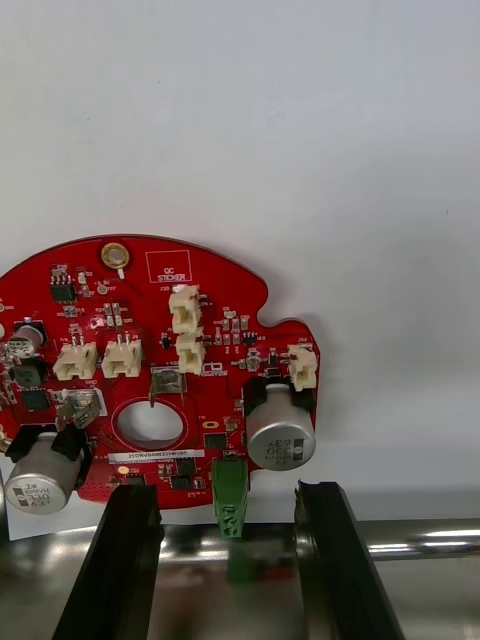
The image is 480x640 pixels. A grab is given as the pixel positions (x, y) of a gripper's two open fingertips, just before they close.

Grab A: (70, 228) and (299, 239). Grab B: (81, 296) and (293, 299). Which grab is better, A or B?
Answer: B

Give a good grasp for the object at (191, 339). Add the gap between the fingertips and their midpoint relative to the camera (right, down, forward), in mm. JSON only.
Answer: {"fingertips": [[141, 319], [232, 307]], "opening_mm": 21, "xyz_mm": [-10, 1, 90]}

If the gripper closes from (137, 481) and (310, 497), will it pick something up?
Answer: Yes

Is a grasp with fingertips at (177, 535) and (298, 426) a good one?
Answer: No

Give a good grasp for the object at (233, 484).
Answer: [[170, 481], [280, 491]]

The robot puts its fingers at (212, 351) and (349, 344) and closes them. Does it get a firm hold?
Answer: No

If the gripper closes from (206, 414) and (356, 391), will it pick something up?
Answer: Yes

